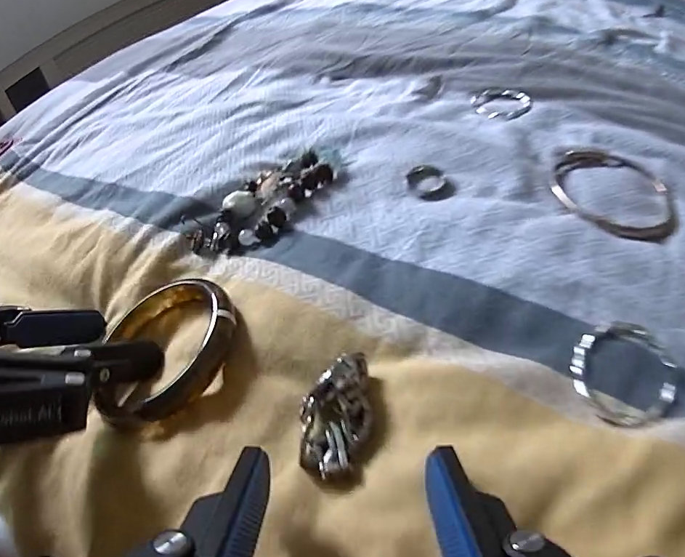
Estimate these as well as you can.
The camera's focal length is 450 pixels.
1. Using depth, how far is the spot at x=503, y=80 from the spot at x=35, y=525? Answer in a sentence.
The distance from the spot at x=503, y=80 to the spot at x=35, y=525 is 0.394 m.
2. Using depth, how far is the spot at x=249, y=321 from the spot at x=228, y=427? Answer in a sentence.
The distance from the spot at x=249, y=321 to the spot at x=228, y=427 is 0.047 m.
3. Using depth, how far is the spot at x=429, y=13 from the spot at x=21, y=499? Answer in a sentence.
The distance from the spot at x=429, y=13 to the spot at x=21, y=499 is 0.598 m.
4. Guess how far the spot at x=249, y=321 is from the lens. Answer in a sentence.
The spot at x=249, y=321 sits 0.179 m from the camera.
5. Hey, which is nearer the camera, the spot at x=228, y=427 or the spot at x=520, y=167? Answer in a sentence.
Of the spot at x=228, y=427 and the spot at x=520, y=167, the camera is closer to the spot at x=228, y=427.
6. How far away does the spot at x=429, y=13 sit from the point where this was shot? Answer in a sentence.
The spot at x=429, y=13 has a depth from the camera of 0.480 m.
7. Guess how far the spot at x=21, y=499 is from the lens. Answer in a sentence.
The depth at the spot at x=21, y=499 is 0.138 m.
